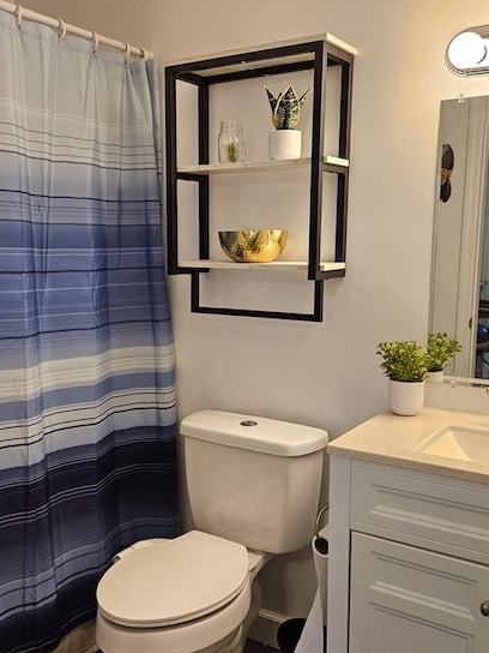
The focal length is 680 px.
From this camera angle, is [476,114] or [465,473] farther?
[476,114]

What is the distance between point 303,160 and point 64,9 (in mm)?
1246

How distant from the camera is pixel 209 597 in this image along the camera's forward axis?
1781 mm

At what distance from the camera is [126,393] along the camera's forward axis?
235cm

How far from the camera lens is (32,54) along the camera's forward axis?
199 centimetres

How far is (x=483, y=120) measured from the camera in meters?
1.86

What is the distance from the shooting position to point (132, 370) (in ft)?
7.74

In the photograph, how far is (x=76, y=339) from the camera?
2.14 m

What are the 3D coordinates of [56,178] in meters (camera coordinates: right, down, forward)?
(-0.58, -0.46, 2.07)

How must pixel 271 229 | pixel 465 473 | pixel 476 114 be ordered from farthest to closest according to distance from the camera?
pixel 271 229, pixel 476 114, pixel 465 473

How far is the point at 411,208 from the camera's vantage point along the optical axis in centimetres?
199

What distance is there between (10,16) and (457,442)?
1.71m

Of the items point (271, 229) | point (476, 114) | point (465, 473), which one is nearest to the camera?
point (465, 473)

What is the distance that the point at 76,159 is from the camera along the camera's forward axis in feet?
6.97

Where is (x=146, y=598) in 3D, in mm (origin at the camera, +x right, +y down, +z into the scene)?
(-256, 711, 1756)

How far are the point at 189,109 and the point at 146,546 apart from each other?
1457 millimetres

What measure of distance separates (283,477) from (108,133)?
1255 millimetres

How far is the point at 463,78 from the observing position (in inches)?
73.8

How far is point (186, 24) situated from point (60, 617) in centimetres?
200

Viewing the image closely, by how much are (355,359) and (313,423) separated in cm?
26

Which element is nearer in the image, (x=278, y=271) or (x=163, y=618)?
(x=163, y=618)

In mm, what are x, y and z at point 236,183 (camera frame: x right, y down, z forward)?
(-28, -481, 2283)

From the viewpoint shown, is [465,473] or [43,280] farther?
[43,280]
